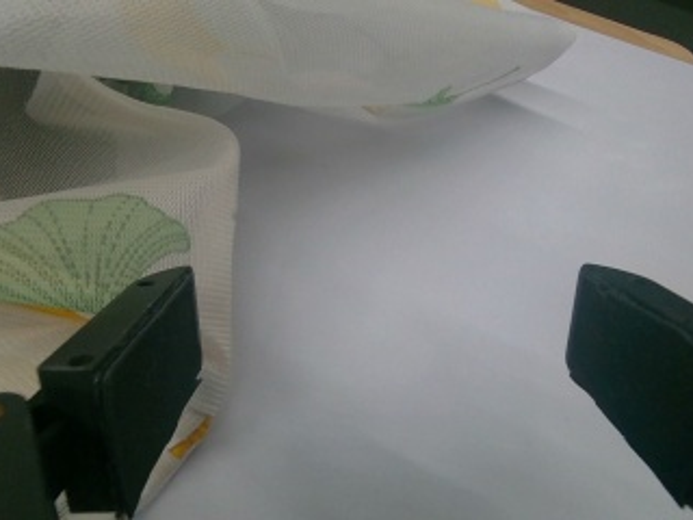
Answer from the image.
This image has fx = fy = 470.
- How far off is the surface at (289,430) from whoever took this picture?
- 13.6 cm.
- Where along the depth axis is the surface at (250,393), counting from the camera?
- 14.1 cm, roughly.
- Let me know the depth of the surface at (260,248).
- 17.6 cm.
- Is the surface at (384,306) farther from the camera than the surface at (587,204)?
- no
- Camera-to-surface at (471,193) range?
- Depth: 21.7 cm.
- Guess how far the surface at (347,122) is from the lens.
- Maybe 23.6 cm.
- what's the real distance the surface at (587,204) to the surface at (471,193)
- It's about 6.4 cm.
